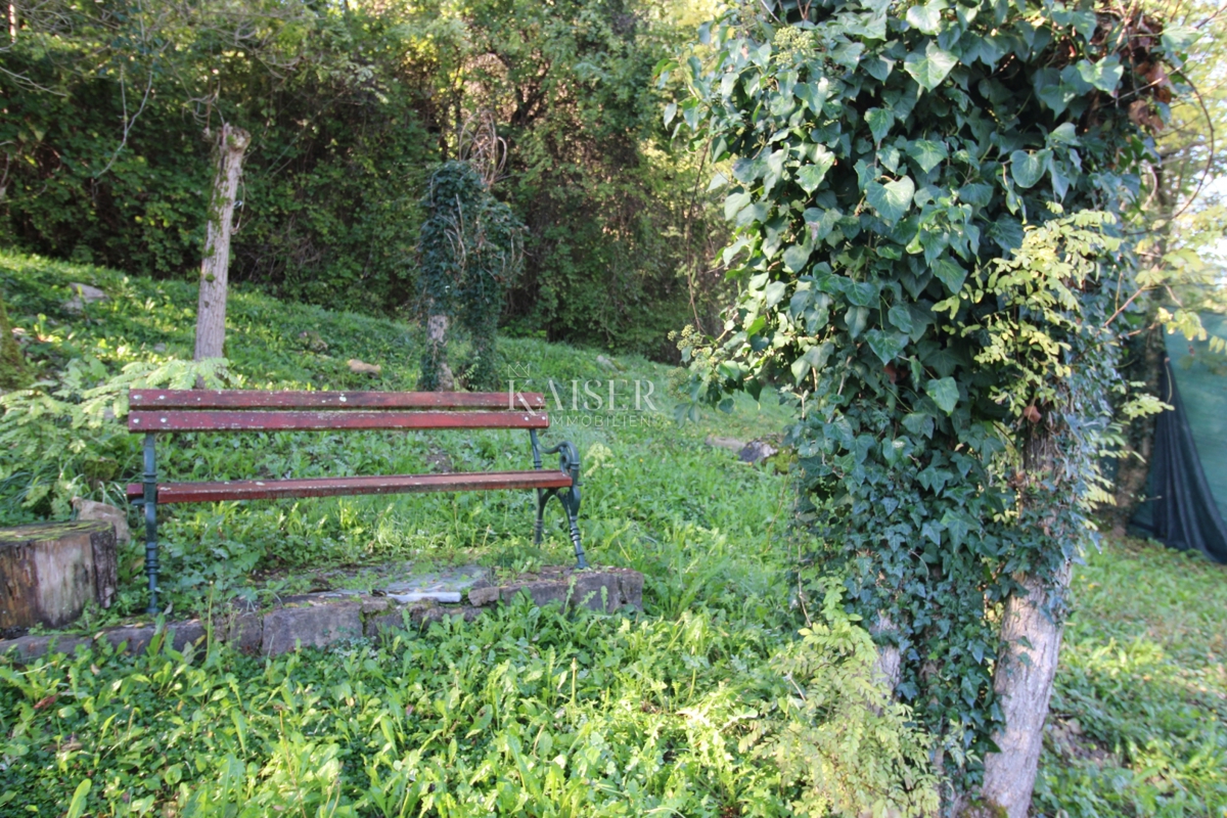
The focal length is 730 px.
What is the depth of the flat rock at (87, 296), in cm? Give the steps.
Edges: (62, 306), (108, 295)
True size ≈ 42.4 cm
Size in the image = √((108 − 62)² + (306 − 295)²) = 47 px
Distance = focal length × true size ÷ size in the image = 730 × 42.4 ÷ 47 = 658.6 cm
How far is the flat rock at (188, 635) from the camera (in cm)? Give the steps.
Edges: (172, 641), (206, 630)
True size ≈ 12.9 cm
Size in the image = √((206 − 172)² + (641 − 630)²) = 36 px
Distance = focal length × true size ÷ size in the image = 730 × 12.9 ÷ 36 = 261.6 cm
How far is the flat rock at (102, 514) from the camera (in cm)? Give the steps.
Edges: (71, 499), (130, 534)
True size ≈ 29.4 cm
Size in the image = √((130 − 71)² + (534 − 499)²) = 69 px
Distance = focal length × true size ÷ size in the image = 730 × 29.4 ÷ 69 = 311.0 cm
